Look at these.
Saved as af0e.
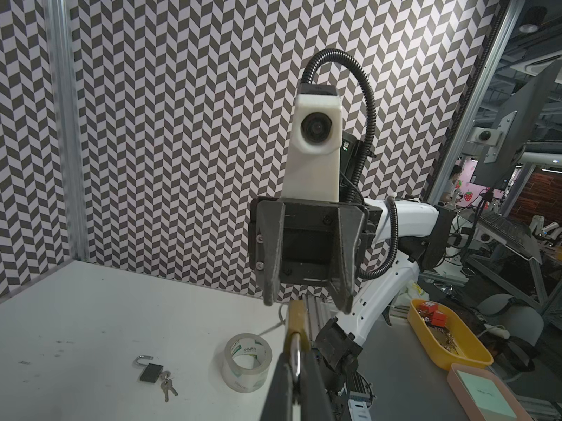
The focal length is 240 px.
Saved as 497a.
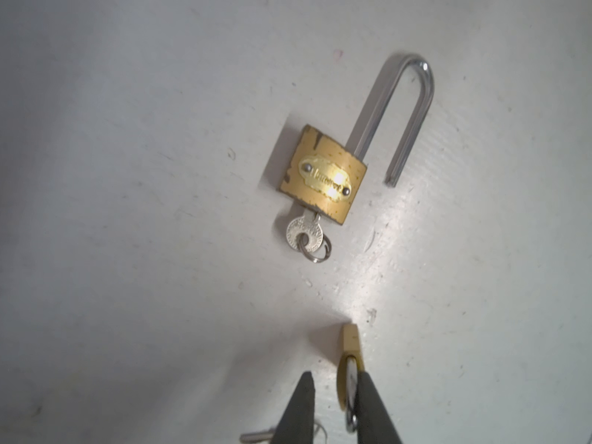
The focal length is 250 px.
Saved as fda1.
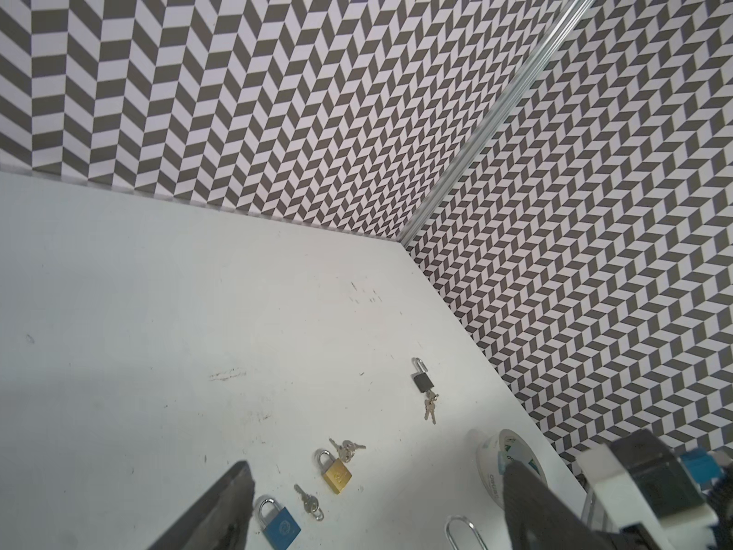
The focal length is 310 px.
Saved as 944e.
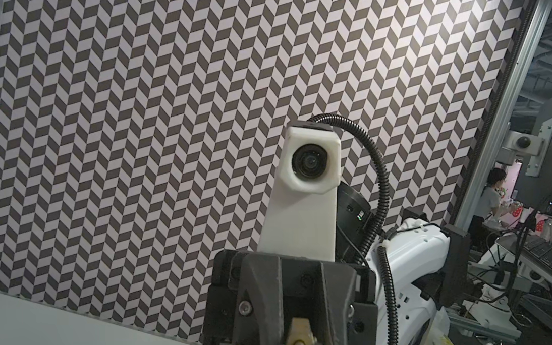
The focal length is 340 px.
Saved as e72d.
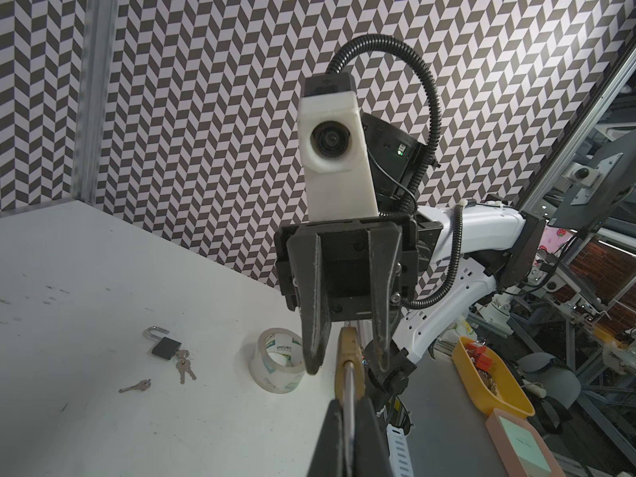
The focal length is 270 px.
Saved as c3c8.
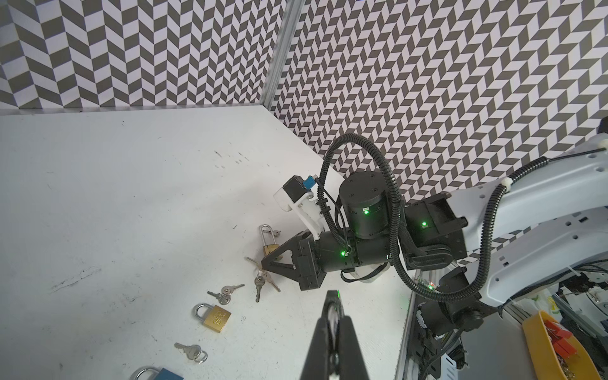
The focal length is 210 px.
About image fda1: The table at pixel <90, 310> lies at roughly 31 cm from the camera.
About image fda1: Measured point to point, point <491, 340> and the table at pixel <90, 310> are 79 cm apart.
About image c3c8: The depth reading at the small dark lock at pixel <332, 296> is 12 cm.
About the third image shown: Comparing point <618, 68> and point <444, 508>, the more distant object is point <618, 68>.
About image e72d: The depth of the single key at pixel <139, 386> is 37 cm.
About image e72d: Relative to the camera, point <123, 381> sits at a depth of 37 cm.
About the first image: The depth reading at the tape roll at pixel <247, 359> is 52 cm.
